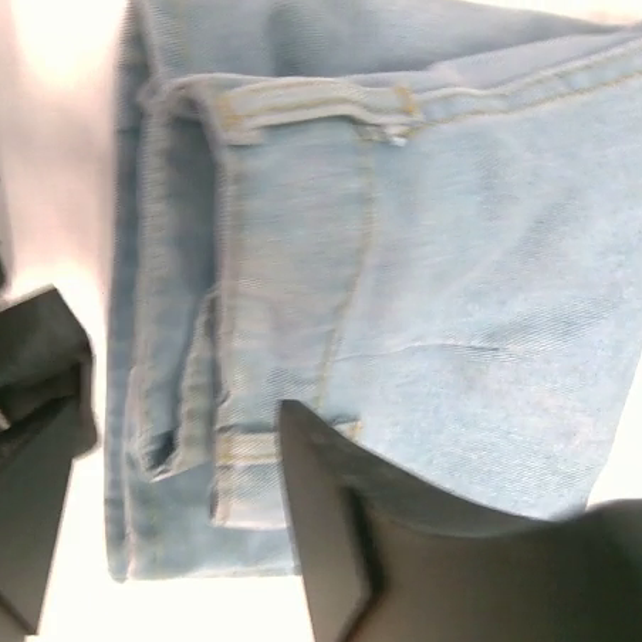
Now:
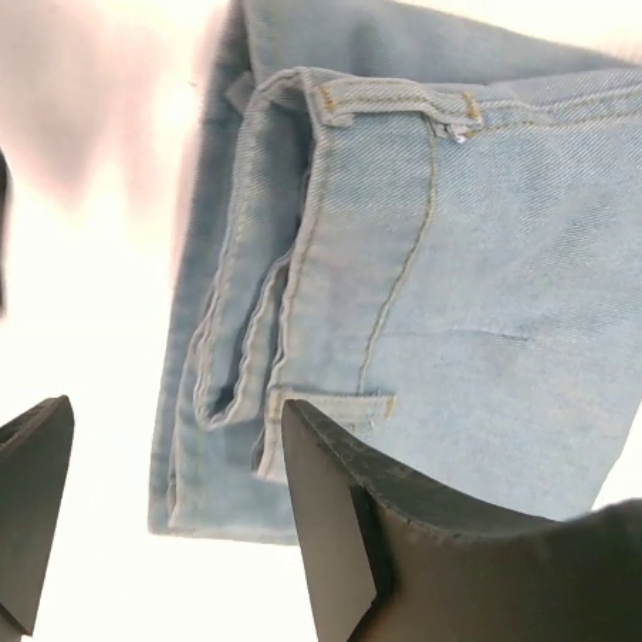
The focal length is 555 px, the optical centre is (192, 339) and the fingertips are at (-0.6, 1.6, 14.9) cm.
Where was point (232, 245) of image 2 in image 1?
[152, 280]
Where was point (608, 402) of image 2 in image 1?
[591, 407]
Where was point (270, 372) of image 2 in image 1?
[214, 414]
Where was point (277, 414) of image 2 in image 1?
[228, 460]
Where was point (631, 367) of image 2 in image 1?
[613, 368]
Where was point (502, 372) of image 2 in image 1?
[473, 385]
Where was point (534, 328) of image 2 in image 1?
[505, 337]
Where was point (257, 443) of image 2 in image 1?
[213, 487]
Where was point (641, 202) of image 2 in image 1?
[612, 191]
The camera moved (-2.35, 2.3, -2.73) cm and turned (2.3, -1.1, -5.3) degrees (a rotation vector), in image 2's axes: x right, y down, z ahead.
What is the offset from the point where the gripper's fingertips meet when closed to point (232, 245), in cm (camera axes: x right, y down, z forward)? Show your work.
In image 1: (152, 280)
Lens distortion: small
With the camera's turn undone = (152, 280) rotated by (-2.3, 1.1, 5.3) degrees = (167, 300)
Disparity in x = 167 − 232 = -65 px
Pixels from centre = 167 − 192 = -25 px
Depth = (focal length × move right − pixels from centre × move ahead) ÷ disparity = (555 × (-2.35) − (-25) × (-2.73)) ÷ (-65) = (-1304.25 − 68.25) ÷ (-65) = -1372.5 ÷ (-65) = 21.1 cm
Right of the camera = (x − centre x) × depth ÷ focal length = (232 − 192) × 21.1 ÷ 555 = 1.5 cm
Down from the camera = (y − centre y) × depth ÷ focal length = (245 − 339) × 21.1 ÷ 555 = -3.6 cm
Offset = (right, down, depth) − fingertips = (1.5, -3.6, 21.1) − (-0.6, 1.6, 14.9) = (2.1, -5.2, 6.2) cm
If I closed now, would that point be between the fingertips? no
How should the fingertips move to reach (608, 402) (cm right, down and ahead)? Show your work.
In image 1: (591, 407)
Lens distortion: small
With the camera's turn undone = (591, 407) rotated by (-2.3, 1.1, 5.3) degrees = (601, 469)
Disparity in y = 469 − 402 = 67 px
Pixels from centre = 469 − 339 = 130 px
Depth = (focal length × move down − pixels from centre × move ahead) ÷ disparity = (555 × 2.3 − 130 × (-2.73)) ÷ 67 = (1276.5 − (-354.9)) ÷ 67 = 1631.4 ÷ 67 = 24.3 cm
Right of the camera ≈ 18.6 cm
Down from the camera ≈ 2.9 cm
Offset = (right, down, depth) − fingertips = (18.6, 2.9, 24.3) − (-0.6, 1.6, 14.9) = (19.2, 1.3, 9.4) cm
If I closed now, would that point be between the fingertips? no
